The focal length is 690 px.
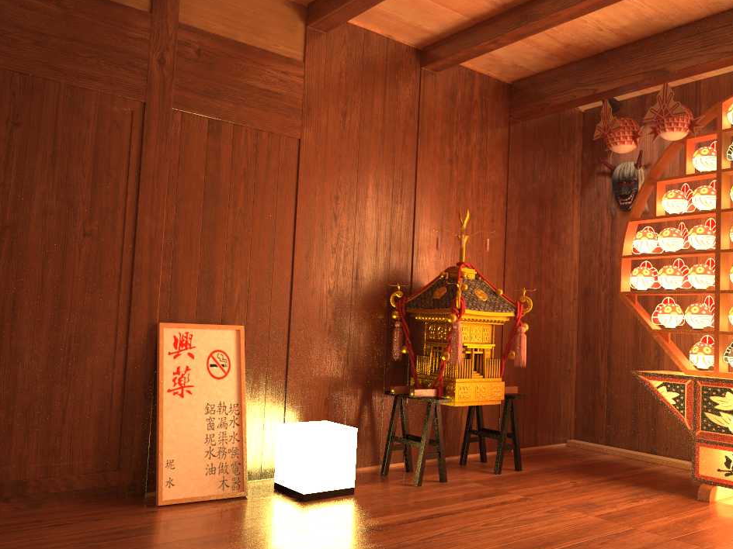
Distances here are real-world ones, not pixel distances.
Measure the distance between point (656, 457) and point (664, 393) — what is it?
2.99 ft

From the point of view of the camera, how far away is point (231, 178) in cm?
347

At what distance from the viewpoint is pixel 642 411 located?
4.54 metres

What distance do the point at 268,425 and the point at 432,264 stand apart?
141 cm

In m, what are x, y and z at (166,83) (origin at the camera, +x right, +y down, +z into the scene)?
(-0.93, -0.89, 3.29)

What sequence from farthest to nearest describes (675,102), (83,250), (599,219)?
(599,219) → (675,102) → (83,250)

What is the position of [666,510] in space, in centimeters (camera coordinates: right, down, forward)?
(142, 112, 314)

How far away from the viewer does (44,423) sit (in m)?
2.96

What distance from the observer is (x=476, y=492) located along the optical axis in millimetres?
3417

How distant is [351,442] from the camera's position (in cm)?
330

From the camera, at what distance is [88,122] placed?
3103mm

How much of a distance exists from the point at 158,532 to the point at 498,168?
3073mm

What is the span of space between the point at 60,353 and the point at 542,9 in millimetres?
2787

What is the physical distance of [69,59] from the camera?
10.0 feet

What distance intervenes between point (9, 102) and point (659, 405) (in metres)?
4.05

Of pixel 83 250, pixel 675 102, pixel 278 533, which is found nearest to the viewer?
pixel 278 533

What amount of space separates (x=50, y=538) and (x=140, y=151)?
65.2 inches

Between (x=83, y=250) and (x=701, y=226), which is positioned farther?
(x=701, y=226)

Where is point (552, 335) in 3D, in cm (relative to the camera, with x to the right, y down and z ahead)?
(134, 44, 487)

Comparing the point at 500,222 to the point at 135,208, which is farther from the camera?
the point at 500,222

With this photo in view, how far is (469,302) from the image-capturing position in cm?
368

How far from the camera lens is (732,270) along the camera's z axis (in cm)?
351

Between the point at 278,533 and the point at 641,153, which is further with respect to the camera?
the point at 641,153
